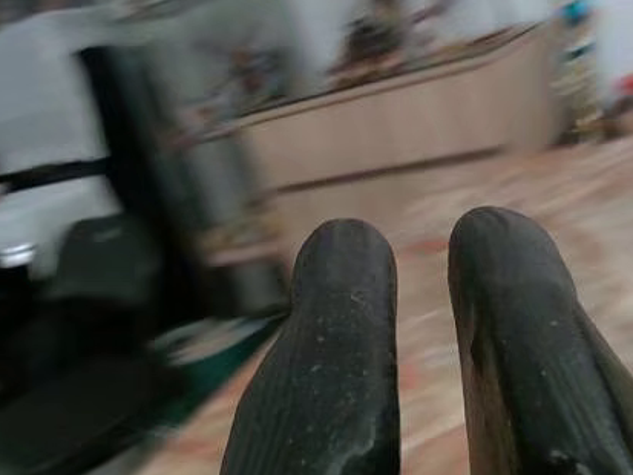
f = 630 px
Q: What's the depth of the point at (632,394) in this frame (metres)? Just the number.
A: 0.061
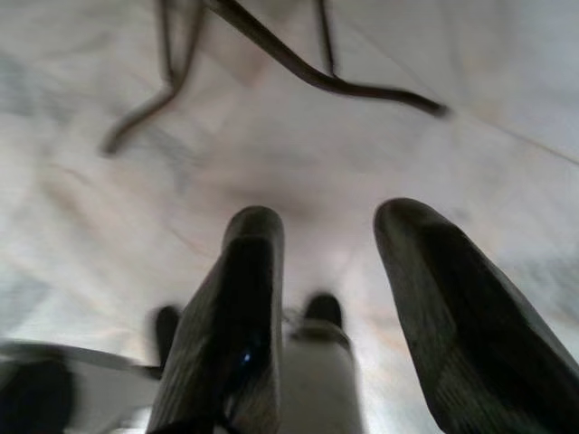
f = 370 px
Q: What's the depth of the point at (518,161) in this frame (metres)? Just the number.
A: 0.608
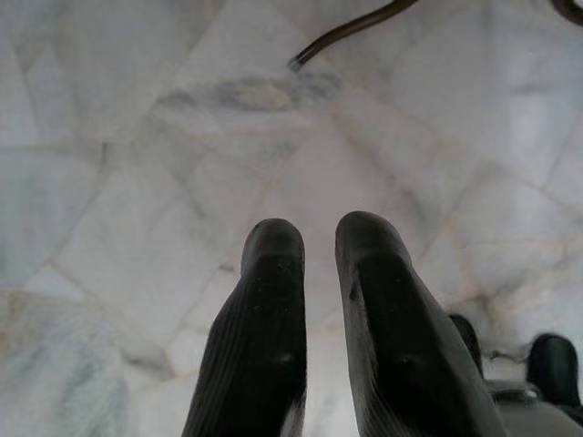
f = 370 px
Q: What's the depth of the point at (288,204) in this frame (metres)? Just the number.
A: 0.726
